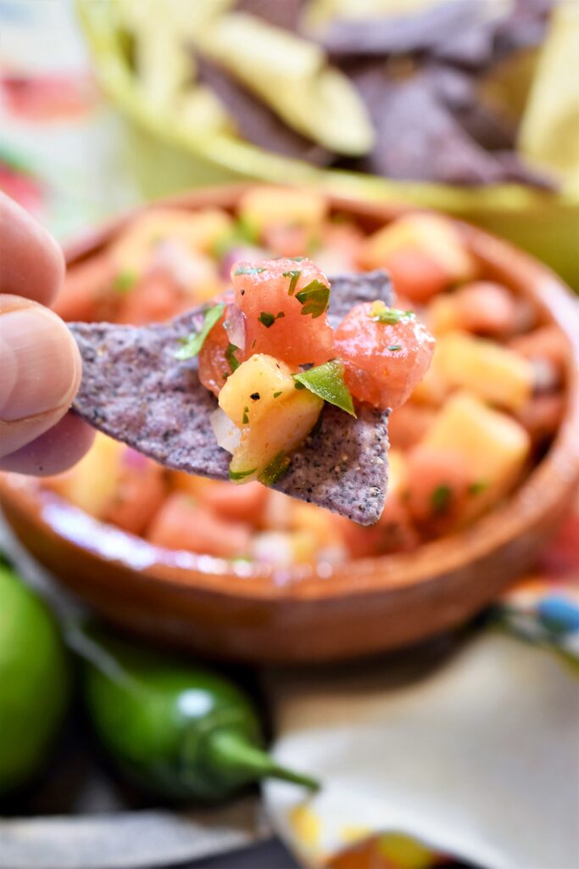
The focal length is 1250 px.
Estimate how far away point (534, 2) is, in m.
0.451
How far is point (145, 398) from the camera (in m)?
0.199
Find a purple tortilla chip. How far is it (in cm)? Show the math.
Position in the image: (184, 410)
Edge pixels: (82, 368), (385, 455)
Apparent size = √((385 − 82)² + (455 − 368)²) = 315 px
Real size ≈ 4.9 cm
Distance from the camera = focal length × real size ÷ apparent size = 1250 × 4.9 ÷ 315 = 19.4 cm
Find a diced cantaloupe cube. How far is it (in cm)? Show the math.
Position in the image: (265, 415)
Edge pixels: (257, 478), (272, 356)
Apparent size = √((272 − 257)² + (478 − 356)²) = 123 px
Real size ≈ 1.8 cm
Distance from the camera = focal length × real size ÷ apparent size = 1250 × 1.8 ÷ 123 = 18.3 cm
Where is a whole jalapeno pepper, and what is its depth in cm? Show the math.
Position in the image: (173, 721)
Edge pixels: (69, 638), (317, 787)
Apparent size = √((317 − 69)² + (787 − 638)²) = 289 px
Real size ≈ 6.3 cm
Distance from the camera = focal length × real size ÷ apparent size = 1250 × 6.3 ÷ 289 = 27.2 cm
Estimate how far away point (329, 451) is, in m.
0.186
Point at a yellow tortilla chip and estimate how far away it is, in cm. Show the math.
Position in the image: (290, 80)
Edge pixels: (212, 21), (371, 142)
Apparent size = √((371 − 212)² + (142 − 21)²) = 200 px
Real size ≈ 6.4 cm
Distance from the camera = focal length × real size ÷ apparent size = 1250 × 6.4 ÷ 200 = 40.0 cm
